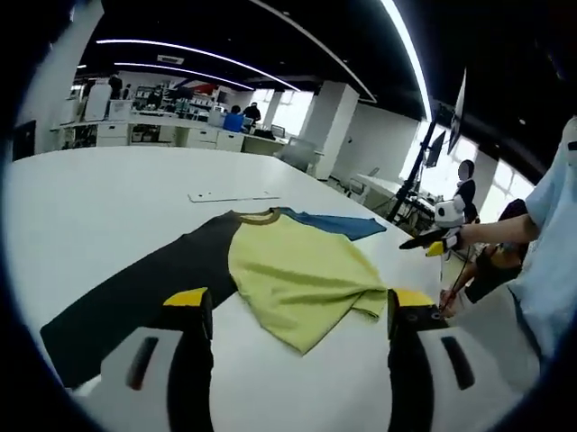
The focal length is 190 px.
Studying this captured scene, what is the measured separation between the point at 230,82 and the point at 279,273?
7047mm

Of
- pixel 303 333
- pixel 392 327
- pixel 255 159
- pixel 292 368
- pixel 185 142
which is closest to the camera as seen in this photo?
pixel 392 327

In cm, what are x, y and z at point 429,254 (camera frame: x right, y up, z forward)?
(26.8, -8.9, 31.2)

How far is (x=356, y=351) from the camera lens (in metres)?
0.196

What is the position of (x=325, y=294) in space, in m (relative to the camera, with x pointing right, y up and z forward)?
(0.042, -0.127, 0.266)

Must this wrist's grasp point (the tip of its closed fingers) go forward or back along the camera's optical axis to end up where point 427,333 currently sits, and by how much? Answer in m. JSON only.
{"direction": "back", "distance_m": 0.071}

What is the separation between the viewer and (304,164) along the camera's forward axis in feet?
9.740

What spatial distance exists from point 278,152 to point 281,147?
4.99 inches

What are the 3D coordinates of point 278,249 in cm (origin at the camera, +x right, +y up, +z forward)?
(-3.7, -7.3, 35.0)

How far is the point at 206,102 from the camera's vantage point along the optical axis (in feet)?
15.520

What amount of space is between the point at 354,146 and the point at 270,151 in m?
2.914

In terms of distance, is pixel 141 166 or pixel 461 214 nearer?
pixel 461 214

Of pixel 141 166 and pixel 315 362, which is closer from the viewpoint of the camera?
pixel 315 362

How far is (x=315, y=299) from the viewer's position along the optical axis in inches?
10.22

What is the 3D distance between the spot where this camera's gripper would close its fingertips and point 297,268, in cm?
18.9

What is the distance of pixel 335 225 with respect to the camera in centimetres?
55.2

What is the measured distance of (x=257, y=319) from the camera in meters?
0.209

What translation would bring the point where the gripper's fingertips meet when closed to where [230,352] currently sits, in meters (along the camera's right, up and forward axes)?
(-0.070, -0.103, 0.029)

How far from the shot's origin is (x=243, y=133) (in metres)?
2.479

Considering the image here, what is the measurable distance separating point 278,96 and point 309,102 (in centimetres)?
127.1

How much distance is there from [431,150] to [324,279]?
191.0cm

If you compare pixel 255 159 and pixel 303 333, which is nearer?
pixel 303 333

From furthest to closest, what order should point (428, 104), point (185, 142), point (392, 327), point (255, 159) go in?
point (428, 104)
point (185, 142)
point (255, 159)
point (392, 327)

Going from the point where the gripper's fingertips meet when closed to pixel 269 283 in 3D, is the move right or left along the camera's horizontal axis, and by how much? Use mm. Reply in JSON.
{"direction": "left", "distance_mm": 40}

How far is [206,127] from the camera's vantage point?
212.9 cm

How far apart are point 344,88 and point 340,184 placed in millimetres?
2471

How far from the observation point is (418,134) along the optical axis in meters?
3.918
